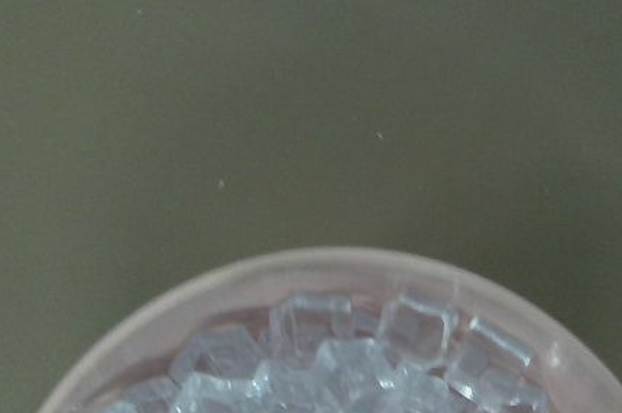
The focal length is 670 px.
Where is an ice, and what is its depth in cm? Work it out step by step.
Location: (415, 329)
Edge pixels: (381, 318), (447, 340)
Span in the image = sqrt((447 - 381)**2 + (340 - 318)**2) = 70 px
True span ~ 2.3 cm
Depth = focal length * true span / span in the image = 670 * 2.3 / 70 = 22.0 cm
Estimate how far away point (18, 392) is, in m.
0.281
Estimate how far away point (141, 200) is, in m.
0.283
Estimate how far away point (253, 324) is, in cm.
23.2
